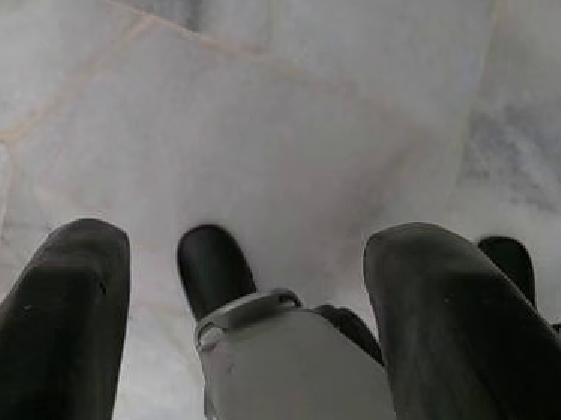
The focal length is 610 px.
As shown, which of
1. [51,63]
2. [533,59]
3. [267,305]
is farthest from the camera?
[533,59]

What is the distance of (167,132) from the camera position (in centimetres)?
65.0

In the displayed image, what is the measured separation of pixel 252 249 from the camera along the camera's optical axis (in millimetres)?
672

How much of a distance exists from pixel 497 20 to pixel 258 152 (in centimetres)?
29.5

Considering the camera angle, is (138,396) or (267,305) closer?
(267,305)

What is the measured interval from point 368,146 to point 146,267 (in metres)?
0.275

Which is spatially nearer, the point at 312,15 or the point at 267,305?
the point at 267,305

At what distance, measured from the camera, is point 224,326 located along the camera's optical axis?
0.347 metres

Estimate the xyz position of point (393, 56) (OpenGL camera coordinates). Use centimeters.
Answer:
(12.1, 16.6, -68.0)

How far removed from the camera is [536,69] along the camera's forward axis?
0.702 m

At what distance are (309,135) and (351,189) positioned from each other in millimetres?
75

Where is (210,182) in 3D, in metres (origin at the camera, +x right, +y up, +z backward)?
(-0.076, 0.030, -0.661)

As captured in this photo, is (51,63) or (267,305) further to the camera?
(51,63)

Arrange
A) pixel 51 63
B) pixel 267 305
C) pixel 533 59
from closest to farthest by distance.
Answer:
1. pixel 267 305
2. pixel 51 63
3. pixel 533 59

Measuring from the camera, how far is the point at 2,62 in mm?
622

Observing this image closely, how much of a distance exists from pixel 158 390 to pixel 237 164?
0.864 feet

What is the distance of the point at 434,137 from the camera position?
0.692 metres

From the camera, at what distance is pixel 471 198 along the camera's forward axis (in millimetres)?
702

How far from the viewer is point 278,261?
0.676 metres

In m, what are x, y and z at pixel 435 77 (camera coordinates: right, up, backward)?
(0.166, 0.144, -0.687)

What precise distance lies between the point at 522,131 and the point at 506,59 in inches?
3.17

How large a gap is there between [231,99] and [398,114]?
18.2cm

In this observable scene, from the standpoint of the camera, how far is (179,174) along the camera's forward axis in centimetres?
65.5
